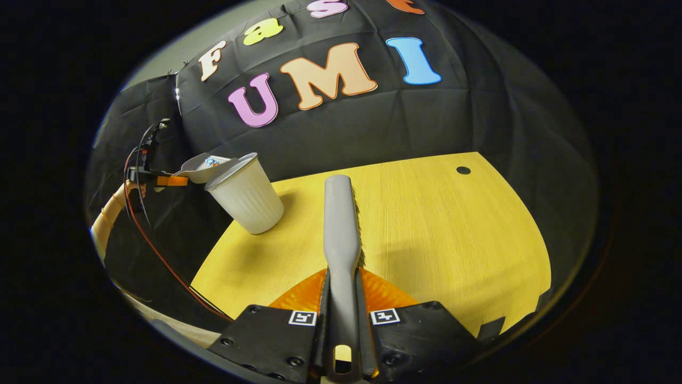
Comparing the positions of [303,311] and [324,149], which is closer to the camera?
[303,311]

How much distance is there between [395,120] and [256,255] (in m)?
0.89

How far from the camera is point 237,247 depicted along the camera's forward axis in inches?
22.06

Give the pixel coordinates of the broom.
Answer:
[341,224]

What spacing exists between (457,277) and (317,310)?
34.8 cm

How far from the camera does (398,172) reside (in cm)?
69.6

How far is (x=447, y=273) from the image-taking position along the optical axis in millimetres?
285

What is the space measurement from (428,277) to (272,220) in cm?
55.6

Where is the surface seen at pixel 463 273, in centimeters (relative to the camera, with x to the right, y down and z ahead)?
(26.3, 19.0, 26.5)

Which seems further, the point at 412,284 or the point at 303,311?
the point at 412,284

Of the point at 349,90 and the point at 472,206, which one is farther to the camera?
the point at 349,90

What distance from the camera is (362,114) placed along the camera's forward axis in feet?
2.47

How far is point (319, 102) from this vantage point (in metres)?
0.74

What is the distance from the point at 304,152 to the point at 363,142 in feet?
1.08

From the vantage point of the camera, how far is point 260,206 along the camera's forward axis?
1.874ft

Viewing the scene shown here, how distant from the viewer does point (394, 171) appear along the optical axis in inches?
28.25

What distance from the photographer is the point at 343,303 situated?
0.09 metres

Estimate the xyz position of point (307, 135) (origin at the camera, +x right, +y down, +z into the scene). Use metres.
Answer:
(-0.183, -0.367, 0.856)
